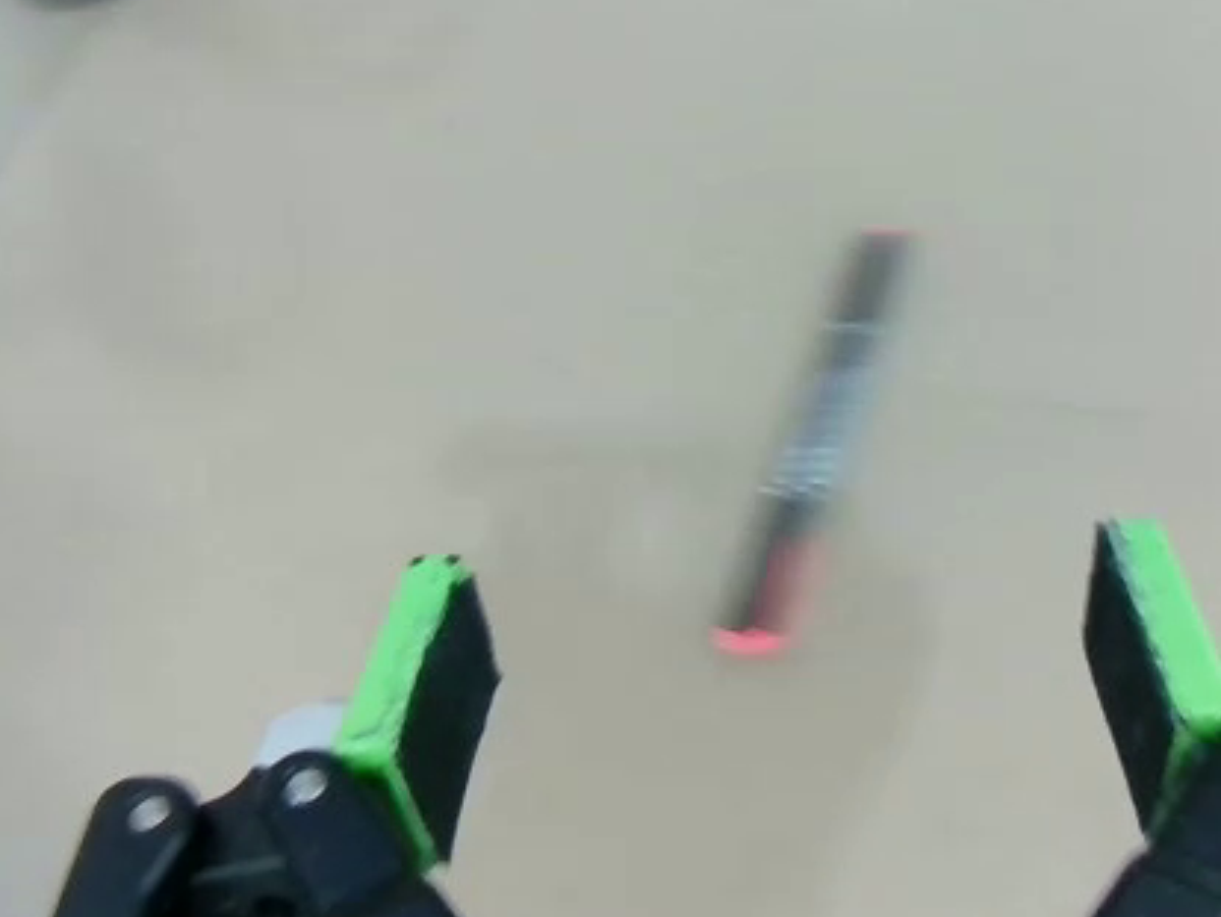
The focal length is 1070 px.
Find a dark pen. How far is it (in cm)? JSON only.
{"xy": [821, 440], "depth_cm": 31.5}
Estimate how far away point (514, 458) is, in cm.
29.6
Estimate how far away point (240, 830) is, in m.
0.09
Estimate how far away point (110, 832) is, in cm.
7.8
